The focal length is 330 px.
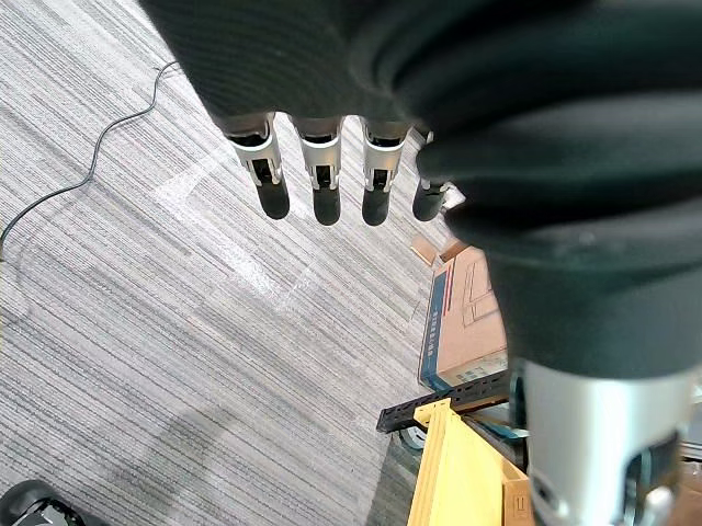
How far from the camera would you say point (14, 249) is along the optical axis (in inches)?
20.28

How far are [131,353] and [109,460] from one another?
0.510 feet

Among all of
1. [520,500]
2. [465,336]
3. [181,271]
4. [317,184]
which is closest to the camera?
[317,184]

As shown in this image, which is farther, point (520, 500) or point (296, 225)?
point (296, 225)

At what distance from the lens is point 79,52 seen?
74.4 centimetres

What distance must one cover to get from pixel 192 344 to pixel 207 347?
2.7 centimetres

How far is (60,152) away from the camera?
62.2 centimetres

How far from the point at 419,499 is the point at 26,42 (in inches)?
46.15

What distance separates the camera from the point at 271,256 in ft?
2.63

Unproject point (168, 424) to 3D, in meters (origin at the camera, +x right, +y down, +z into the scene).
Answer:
(-0.306, 0.236, 0.528)

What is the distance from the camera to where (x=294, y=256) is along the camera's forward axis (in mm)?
844

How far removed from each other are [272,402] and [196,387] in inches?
5.55

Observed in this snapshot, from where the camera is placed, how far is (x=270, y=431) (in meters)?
0.61

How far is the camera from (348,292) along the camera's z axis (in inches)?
35.34

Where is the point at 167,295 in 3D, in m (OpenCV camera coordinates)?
(-0.360, 0.036, 0.617)

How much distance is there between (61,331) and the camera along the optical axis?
0.50 m

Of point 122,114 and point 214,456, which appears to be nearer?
point 214,456

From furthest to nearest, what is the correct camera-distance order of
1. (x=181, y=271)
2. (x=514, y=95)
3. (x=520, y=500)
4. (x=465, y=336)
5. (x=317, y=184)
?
(x=465, y=336) → (x=181, y=271) → (x=520, y=500) → (x=317, y=184) → (x=514, y=95)

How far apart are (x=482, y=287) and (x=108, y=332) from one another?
83.7cm

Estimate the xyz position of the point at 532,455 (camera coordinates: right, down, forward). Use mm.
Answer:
(34, 36, 66)

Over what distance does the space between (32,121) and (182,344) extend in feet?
1.70

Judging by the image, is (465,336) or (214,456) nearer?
(214,456)

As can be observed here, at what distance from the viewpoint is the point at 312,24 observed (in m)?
0.06
